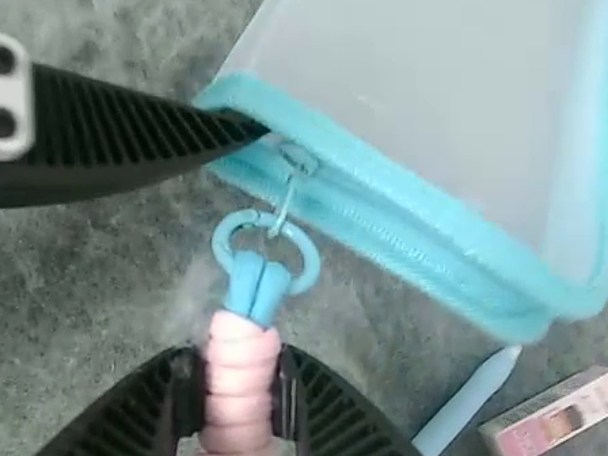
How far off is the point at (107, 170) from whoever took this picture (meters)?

0.119 m

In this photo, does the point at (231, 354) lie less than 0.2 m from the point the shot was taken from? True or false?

true

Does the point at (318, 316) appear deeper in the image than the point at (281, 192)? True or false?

true

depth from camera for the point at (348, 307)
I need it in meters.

0.250 m

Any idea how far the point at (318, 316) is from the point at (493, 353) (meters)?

0.077 m

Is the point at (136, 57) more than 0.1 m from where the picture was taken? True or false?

true

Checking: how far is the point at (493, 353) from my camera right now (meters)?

0.259 m

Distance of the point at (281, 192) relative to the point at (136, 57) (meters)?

0.112 m

